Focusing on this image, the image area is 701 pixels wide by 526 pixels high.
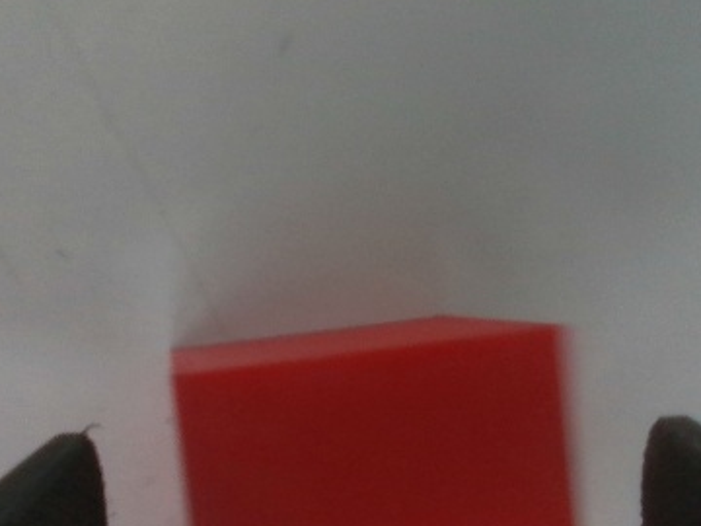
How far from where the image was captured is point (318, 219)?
16.5cm

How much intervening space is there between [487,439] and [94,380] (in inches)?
2.71

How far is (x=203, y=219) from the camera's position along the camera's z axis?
157 millimetres

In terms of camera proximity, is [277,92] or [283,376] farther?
[277,92]

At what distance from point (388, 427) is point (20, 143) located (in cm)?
7.9

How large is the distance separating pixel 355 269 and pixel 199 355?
0.038 meters

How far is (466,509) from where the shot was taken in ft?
0.398

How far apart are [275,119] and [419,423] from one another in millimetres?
69

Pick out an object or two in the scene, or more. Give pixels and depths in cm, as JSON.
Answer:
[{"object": "red cube", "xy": [382, 472], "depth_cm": 11.8}]

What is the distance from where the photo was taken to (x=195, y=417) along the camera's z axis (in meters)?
0.116

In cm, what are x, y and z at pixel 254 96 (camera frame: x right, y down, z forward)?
(-1.8, -3.1, 16.2)

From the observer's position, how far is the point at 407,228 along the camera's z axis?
16.8cm

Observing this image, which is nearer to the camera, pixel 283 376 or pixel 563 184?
pixel 283 376

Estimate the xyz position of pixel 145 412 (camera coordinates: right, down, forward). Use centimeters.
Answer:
(-3.6, 2.6, 15.3)

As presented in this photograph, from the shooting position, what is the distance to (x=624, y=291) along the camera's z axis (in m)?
0.172

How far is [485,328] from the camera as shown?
13.6 cm

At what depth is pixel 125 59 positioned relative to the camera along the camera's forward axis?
155 millimetres

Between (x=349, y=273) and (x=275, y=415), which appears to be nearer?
(x=275, y=415)
